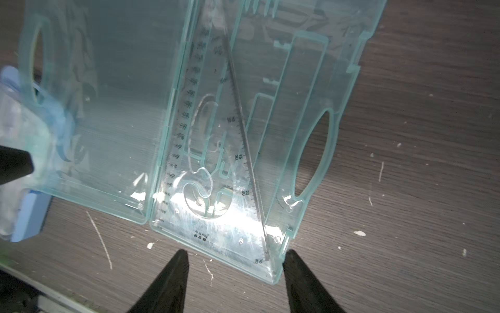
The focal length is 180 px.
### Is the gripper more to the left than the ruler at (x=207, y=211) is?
no

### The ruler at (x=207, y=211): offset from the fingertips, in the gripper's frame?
left 1.5 in / down 1.7 in / forward 3.1 in

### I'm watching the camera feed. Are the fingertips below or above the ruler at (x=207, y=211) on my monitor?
below

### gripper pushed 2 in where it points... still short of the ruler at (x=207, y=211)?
yes

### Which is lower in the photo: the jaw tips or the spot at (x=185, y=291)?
the spot at (x=185, y=291)

